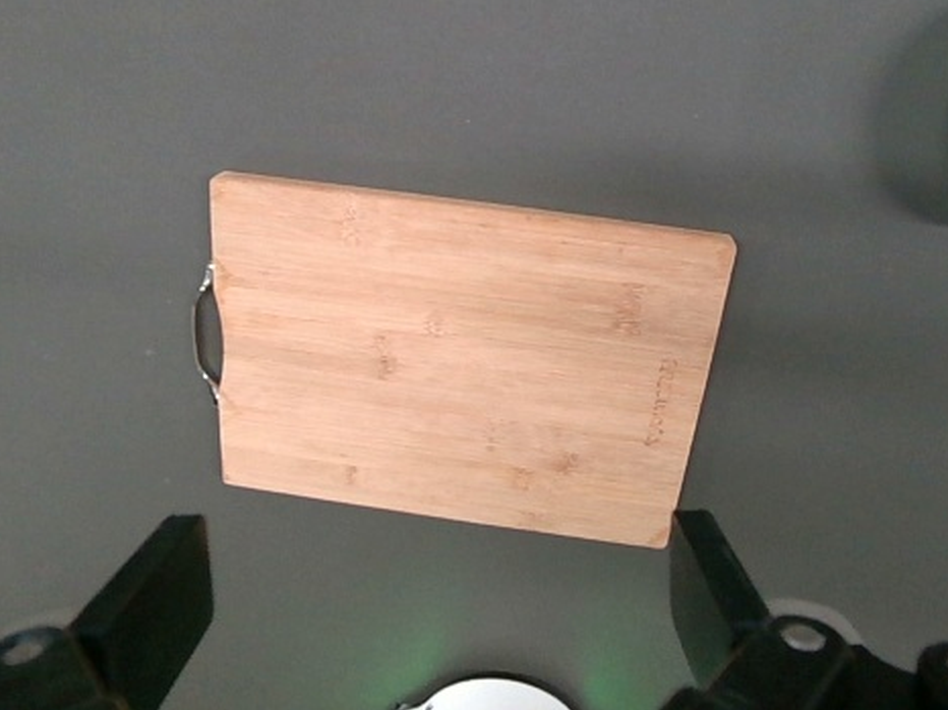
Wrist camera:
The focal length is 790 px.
Side to side, the width of the wooden cutting board is about 32 centimetres.
The distance from the camera to the wooden cutting board is 53 centimetres.
